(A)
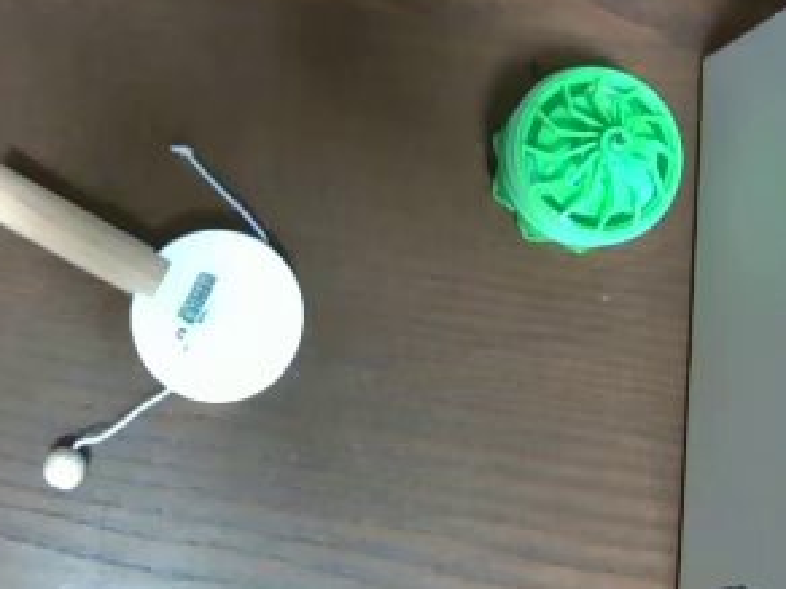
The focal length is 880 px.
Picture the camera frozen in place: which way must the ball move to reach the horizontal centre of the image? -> Right
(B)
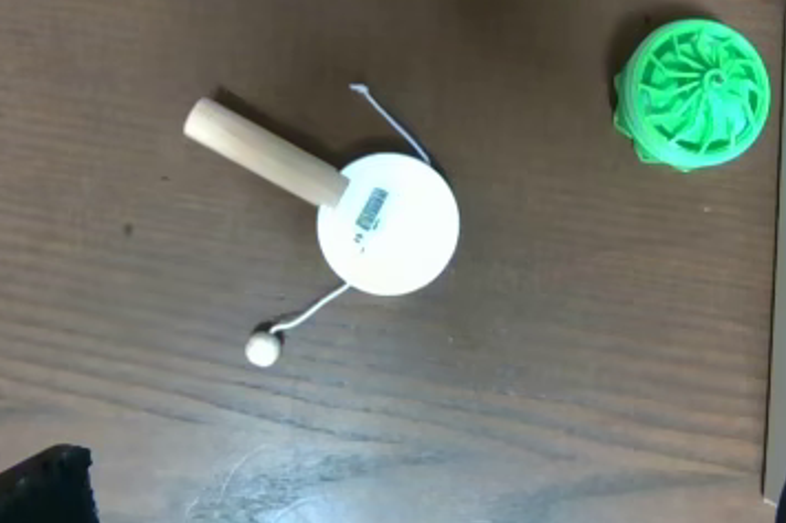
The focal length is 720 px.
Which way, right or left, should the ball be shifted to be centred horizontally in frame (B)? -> Left
